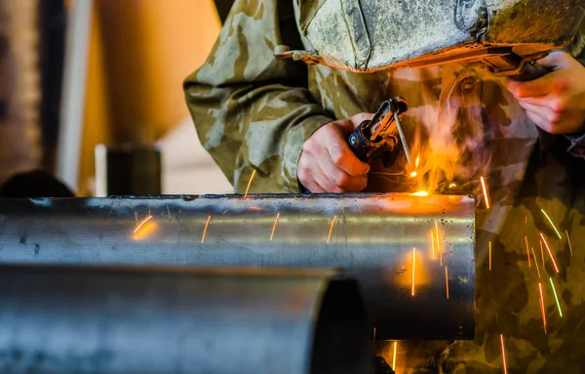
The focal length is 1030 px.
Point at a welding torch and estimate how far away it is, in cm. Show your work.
Position in the image: (380, 132)
Edges: (358, 157), (406, 102)
Apparent size = √((406 − 358)² + (157 − 102)²) = 73 px
Physical size ≈ 9.0 cm
Distance = focal length × physical size / apparent size = 1030 × 9.0 / 73 = 127.0 cm
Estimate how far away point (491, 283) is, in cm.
141.2
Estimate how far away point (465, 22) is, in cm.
101.9
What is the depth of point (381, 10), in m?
1.093
